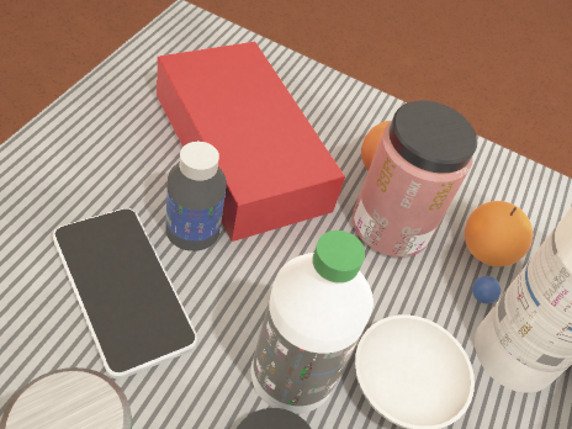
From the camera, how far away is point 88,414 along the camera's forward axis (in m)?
0.360

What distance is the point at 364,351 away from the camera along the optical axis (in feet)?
1.734

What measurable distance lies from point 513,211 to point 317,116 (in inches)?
9.38

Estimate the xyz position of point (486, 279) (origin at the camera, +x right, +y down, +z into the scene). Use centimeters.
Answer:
(17.9, 5.8, 58.5)

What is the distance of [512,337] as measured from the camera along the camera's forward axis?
1.679 feet

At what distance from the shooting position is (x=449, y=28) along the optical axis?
2.378 metres

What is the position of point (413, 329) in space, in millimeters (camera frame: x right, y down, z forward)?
(106, 96, 548)

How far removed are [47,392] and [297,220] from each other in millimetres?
302

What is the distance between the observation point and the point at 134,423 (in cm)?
48.3

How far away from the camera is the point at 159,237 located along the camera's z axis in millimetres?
586

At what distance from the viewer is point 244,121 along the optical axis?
0.618 metres

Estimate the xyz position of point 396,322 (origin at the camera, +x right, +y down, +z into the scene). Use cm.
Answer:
(9.1, 8.9, 54.3)

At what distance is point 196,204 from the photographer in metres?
0.533

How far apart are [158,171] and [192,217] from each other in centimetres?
10.6

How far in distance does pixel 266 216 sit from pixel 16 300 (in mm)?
211

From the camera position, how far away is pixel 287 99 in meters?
0.647
